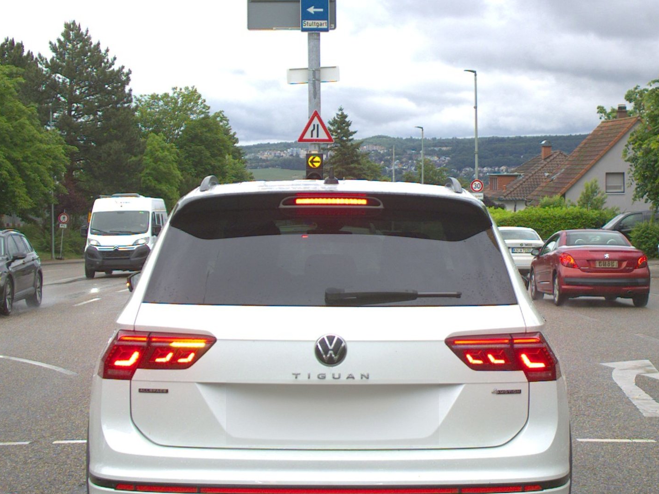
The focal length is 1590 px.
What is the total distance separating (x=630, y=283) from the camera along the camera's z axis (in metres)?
27.5

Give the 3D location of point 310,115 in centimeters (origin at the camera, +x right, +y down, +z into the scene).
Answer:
(-43, -290, 3528)

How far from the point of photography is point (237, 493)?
5.35m

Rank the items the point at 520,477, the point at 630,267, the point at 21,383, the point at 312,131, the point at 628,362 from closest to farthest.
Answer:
the point at 520,477 < the point at 21,383 < the point at 628,362 < the point at 630,267 < the point at 312,131

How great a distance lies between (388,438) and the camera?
541 centimetres

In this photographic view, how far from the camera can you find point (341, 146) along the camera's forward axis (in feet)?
116

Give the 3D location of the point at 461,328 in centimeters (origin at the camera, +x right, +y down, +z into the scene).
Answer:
(46, 28, 545)

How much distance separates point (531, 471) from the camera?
537cm

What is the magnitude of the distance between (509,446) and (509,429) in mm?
60

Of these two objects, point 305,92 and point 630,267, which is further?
point 305,92

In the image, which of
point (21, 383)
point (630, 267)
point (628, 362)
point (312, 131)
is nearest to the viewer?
point (21, 383)

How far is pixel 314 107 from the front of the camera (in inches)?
1391

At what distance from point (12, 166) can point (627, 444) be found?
65.6 metres

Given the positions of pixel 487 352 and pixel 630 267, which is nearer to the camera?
pixel 487 352

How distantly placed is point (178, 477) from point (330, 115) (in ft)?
99.4

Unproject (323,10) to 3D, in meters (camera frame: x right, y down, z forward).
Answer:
(-0.14, -5.23, 35.37)

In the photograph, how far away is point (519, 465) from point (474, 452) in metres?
0.16

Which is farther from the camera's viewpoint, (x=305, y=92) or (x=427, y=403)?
(x=305, y=92)

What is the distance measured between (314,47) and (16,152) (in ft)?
156

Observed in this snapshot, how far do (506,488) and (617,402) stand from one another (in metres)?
8.15

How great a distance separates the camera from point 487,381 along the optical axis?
18.0 feet

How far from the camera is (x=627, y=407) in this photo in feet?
42.5

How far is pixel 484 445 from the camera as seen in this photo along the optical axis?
5.41 meters
